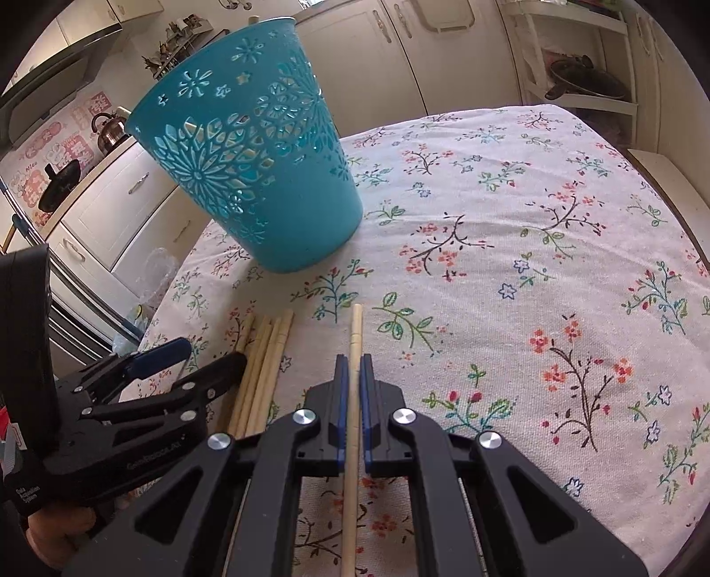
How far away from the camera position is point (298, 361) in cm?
14.9

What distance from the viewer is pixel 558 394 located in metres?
0.083

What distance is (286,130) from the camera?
4.89 inches

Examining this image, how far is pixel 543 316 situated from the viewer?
0.347ft

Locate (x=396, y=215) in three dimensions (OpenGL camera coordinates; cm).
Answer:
(3.0, 6.0, -19.0)

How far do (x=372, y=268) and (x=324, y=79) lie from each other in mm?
1010

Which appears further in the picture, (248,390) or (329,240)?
(329,240)

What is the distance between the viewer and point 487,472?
51mm

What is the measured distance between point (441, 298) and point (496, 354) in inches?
1.67

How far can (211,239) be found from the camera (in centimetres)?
29.9

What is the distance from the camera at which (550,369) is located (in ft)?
0.300

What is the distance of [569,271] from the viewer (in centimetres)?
11.0

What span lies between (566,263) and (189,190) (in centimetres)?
22.7

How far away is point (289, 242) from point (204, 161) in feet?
0.258

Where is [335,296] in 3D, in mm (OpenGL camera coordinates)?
(-12, 0, -167)

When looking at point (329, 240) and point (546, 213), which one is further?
point (329, 240)

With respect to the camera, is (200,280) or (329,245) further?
(200,280)

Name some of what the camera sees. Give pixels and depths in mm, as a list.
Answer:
- floral tablecloth [510,231]: 142 mm
